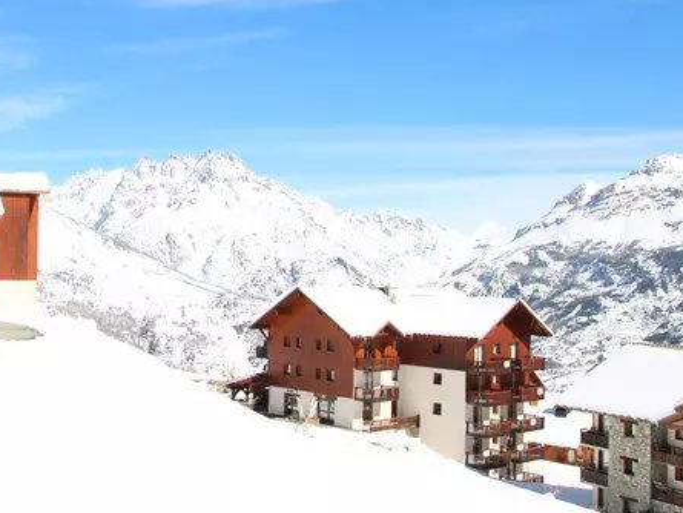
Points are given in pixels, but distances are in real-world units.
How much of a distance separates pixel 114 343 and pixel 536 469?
37997 millimetres

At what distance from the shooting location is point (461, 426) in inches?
2308

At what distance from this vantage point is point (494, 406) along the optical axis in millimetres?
60719

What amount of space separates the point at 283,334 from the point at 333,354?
4.79 metres

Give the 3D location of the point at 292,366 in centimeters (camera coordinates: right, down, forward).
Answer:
(-328, 711, 6133)

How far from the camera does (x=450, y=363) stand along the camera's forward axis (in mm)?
59239

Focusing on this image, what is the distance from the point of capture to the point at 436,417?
59517 millimetres

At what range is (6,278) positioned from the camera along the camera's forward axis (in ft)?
180

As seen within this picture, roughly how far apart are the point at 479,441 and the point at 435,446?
267 centimetres

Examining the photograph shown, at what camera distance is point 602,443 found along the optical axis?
50542 millimetres

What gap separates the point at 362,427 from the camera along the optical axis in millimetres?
57599

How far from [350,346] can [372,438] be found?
29.0 ft

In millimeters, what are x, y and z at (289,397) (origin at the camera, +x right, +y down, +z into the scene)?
(-3455, 9040, 60915)

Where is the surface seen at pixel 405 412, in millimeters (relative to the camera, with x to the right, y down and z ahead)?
(3881, 9784, 60406)

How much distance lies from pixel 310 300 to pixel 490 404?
41.8 ft

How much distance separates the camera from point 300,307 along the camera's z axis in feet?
200

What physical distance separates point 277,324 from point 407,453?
2745 centimetres

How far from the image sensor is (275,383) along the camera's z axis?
6227 centimetres
